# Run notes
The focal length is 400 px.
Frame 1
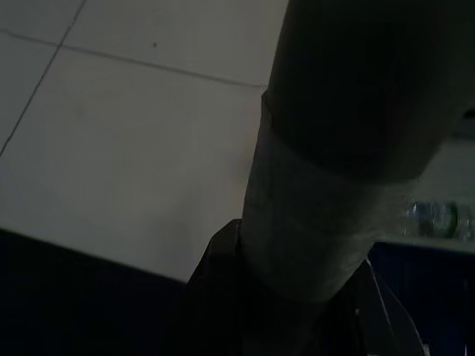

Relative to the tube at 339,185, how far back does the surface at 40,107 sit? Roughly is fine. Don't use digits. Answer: Seven hundred fifty-four millimetres.
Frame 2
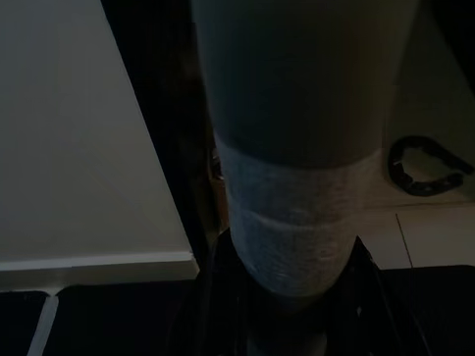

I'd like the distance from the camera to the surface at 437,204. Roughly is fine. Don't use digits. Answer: Nine hundred millimetres.
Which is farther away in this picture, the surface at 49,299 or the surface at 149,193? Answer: The surface at 49,299.
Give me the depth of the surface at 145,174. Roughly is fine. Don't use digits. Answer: Six hundred thirteen millimetres.
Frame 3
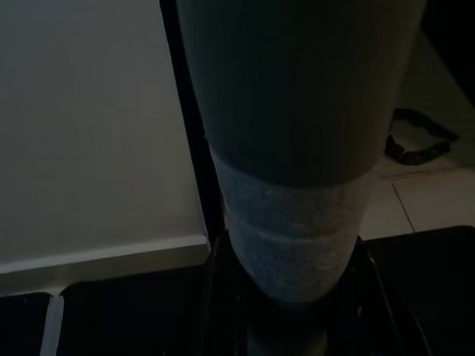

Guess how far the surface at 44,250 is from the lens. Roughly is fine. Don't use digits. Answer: Seven hundred forty-nine millimetres.
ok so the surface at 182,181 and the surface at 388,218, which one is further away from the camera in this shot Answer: The surface at 388,218.
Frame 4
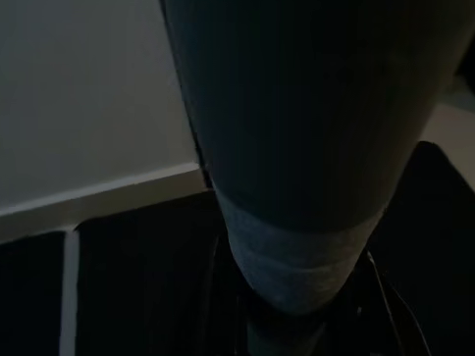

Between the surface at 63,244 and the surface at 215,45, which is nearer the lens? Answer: The surface at 215,45.
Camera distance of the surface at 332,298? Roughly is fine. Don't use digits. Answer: Seventy-five millimetres.
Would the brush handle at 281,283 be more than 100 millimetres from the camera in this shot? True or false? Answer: False.
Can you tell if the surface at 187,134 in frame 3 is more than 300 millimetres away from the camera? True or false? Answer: True.
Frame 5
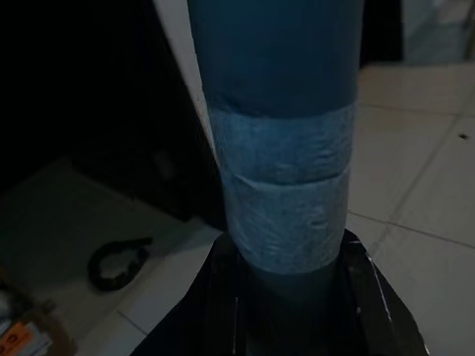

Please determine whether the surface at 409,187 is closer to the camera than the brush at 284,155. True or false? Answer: False.
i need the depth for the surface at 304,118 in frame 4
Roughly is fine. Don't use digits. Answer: Fifty-three millimetres.
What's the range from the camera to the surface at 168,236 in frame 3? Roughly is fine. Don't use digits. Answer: Seven hundred seventy-two millimetres.
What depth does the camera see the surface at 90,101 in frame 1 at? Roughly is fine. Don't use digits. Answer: Eight hundred seven millimetres.
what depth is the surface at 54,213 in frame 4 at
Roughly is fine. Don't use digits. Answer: Eight hundred eighty-five millimetres.
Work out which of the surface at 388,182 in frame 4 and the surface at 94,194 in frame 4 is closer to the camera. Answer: The surface at 388,182 in frame 4.
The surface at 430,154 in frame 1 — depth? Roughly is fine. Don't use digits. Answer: Fifty-six millimetres.
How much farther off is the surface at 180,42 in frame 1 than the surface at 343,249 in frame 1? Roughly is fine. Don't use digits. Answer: Seven hundred eighty-three millimetres.
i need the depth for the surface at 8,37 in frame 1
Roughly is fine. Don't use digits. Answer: Eight hundred fifty-one millimetres.
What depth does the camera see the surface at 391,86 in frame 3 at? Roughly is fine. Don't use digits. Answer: Sixty-one millimetres.
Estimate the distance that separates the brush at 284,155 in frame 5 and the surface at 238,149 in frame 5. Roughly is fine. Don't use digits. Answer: Seven millimetres.
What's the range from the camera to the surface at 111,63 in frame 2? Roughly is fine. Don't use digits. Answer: Four hundred fifty-nine millimetres.
